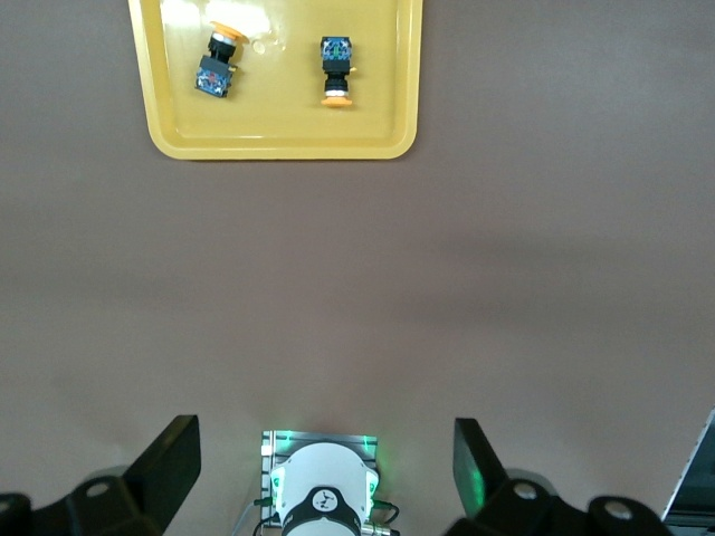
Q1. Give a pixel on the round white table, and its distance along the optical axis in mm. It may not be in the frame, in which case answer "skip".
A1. skip

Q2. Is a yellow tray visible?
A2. yes

